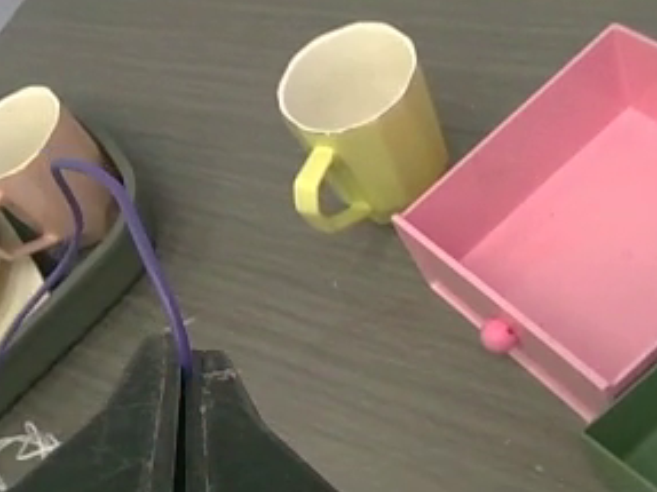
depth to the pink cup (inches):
24.5
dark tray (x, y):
(65, 310)
